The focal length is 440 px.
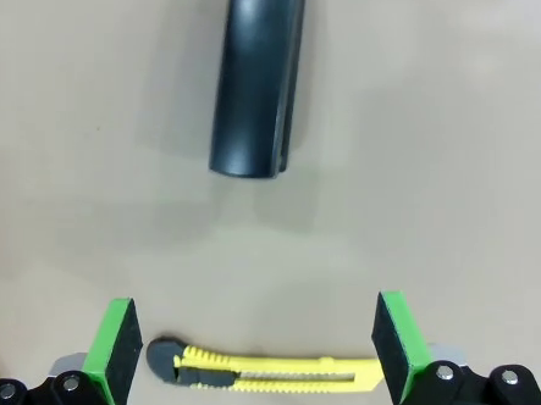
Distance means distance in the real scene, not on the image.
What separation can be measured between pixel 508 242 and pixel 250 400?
0.629 ft

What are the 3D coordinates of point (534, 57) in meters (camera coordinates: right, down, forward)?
(0.141, -0.074, 0.198)

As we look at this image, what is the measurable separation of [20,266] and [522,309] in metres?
0.327

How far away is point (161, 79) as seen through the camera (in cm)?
21.9

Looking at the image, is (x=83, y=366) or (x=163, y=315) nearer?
(x=83, y=366)

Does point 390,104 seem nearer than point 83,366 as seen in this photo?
No

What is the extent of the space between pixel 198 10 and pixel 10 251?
0.200 metres

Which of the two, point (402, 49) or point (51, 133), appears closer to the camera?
point (402, 49)

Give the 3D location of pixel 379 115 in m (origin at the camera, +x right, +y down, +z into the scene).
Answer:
(0.055, -0.043, 0.216)

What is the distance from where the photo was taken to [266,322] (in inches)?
10.14

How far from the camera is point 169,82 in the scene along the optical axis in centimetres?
21.9

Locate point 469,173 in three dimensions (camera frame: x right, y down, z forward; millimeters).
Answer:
(106, -14, 220)

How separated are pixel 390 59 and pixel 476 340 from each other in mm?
179

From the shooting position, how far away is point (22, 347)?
0.288 metres

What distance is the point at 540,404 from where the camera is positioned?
0.080 m

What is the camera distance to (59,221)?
251 millimetres

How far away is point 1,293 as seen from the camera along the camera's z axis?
0.901ft

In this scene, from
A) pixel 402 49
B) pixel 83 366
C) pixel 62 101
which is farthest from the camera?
pixel 62 101

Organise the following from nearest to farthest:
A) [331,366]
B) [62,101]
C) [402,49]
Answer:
[402,49], [62,101], [331,366]

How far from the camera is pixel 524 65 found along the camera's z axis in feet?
0.655

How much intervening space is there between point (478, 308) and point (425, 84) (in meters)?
0.136

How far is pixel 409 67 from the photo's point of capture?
20.7cm

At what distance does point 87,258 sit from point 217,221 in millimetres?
89
